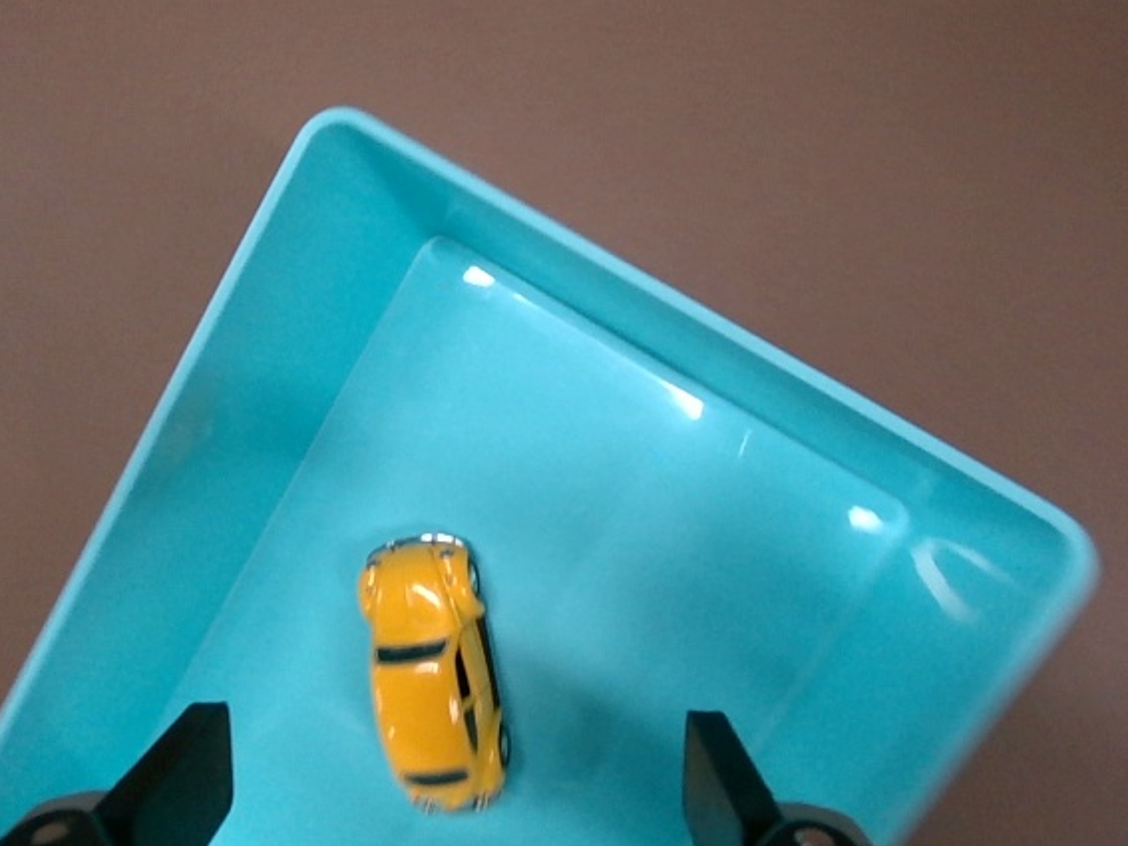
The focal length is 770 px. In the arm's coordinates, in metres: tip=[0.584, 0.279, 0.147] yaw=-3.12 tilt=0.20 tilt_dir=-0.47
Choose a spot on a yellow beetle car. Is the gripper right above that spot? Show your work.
Yellow beetle car: pixel (436, 703)
Going straight down, the gripper lands at: (552, 614)
Error right in the image: about -0.040 m
Error up in the image: about -0.027 m
Image right, in the arm's axes = (cos(yaw), sin(yaw)) = (cos(-3.12), sin(-3.12)) = (-1.000, -0.022)
Image up, in the arm's axes = (-sin(yaw), cos(yaw)) = (0.022, -1.000)
Move = error right * image right + error up * image up = -0.040 * (-1.000, -0.022) + (-0.027) * (0.022, -1.000) = (0.039, 0.028) m
Target = tip + move = (0.584, 0.279) + (0.039, 0.028) = (0.623, 0.307) m
Distance to move = sqrt(0.039^2 + 0.028^2) = 0.048 m
Lined up (within 0.02 m)? 0.048 >= 0.02, so no
